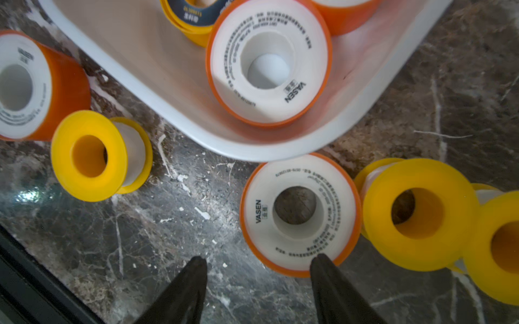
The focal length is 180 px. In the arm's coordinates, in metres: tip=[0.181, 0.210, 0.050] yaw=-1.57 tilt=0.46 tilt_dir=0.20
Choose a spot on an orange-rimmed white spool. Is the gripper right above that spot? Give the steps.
Orange-rimmed white spool: pixel (285, 245)
Where the gripper would land: (262, 246)
Gap right in the picture ≈ 0.014 m
Gap up in the picture ≈ 0.001 m
Picture right, in the arm's axes = (cos(yaw), sin(yaw)) = (cos(-1.57), sin(-1.57)) = (0.001, -1.000)
Picture up, in the arm's axes = (-sin(yaw), cos(yaw)) = (1.000, 0.001)
Move = gap right × picture right + gap up × picture up = 0.014 × (0.001, -1.000) + 0.001 × (1.000, 0.001) = (0.001, -0.014) m
Goal = tip + move = (0.181, 0.210) + (0.001, -0.014) = (0.182, 0.196) m
Distance to move = √(0.001² + (-0.014)²) = 0.014 m
Lined up (within 0.02 m)? 0.014 < 0.02, so yes
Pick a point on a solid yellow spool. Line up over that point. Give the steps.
Solid yellow spool: pixel (422, 244)
Where the gripper would land: (262, 246)
Gap right in the picture ≈ 0.089 m
Gap up in the picture ≈ 0.008 m
Picture right, in the arm's axes = (cos(yaw), sin(yaw)) = (cos(-1.57), sin(-1.57)) = (0.001, -1.000)
Picture up, in the arm's axes = (-sin(yaw), cos(yaw)) = (1.000, 0.001)
Move = gap right × picture right + gap up × picture up = 0.089 × (0.001, -1.000) + 0.008 × (1.000, 0.001) = (0.008, -0.089) m
Goal = tip + move = (0.181, 0.210) + (0.008, -0.089) = (0.189, 0.121) m
Distance to move = √(0.008² + (-0.089)²) = 0.089 m
Lined up before the move (within 0.02 m)? 0.089 ≥ 0.02, so no
